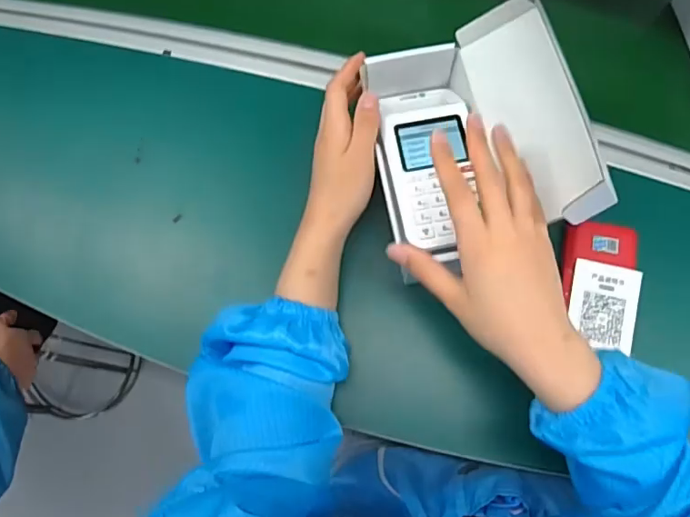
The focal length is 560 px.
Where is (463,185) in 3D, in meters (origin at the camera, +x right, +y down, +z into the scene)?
(0.076, -0.046, 0.353)

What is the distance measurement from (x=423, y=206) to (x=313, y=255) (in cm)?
9.2

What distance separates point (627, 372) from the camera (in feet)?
1.116

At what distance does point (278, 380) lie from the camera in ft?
1.329

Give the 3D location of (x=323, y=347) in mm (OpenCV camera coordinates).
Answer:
(-16, 64, 401)

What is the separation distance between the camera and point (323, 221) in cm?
42.6

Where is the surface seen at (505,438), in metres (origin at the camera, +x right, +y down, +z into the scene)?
(0.141, 0.166, 0.473)

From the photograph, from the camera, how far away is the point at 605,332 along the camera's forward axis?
44.3 cm

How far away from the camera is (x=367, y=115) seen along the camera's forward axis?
43.6 centimetres

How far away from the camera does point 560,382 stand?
0.334 metres

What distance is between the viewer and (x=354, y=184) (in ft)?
1.419

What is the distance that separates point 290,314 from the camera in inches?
16.10

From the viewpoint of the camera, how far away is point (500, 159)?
1.202 ft

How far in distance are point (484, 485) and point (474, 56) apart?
1.254 feet
